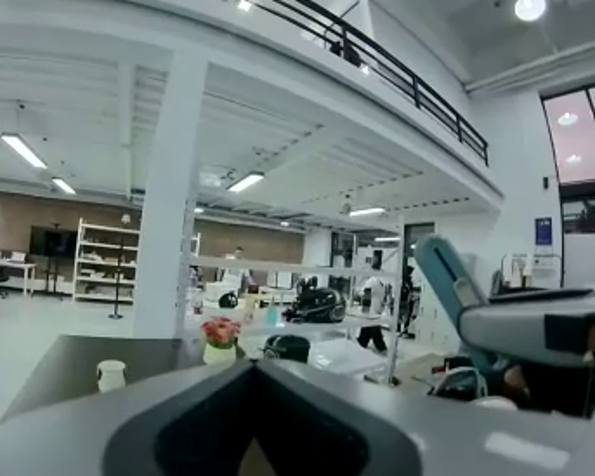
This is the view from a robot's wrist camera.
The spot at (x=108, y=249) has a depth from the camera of 485 cm.
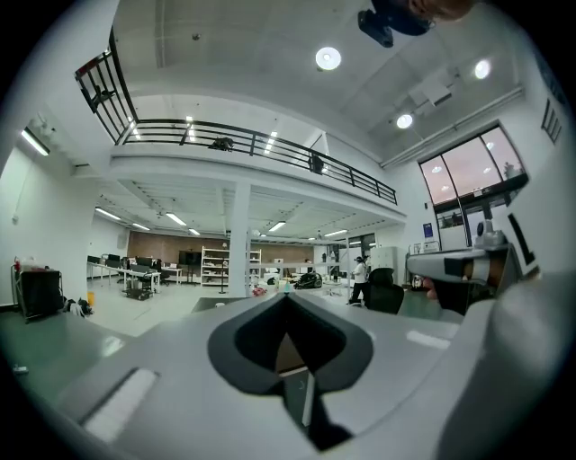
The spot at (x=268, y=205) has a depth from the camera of 327 cm.
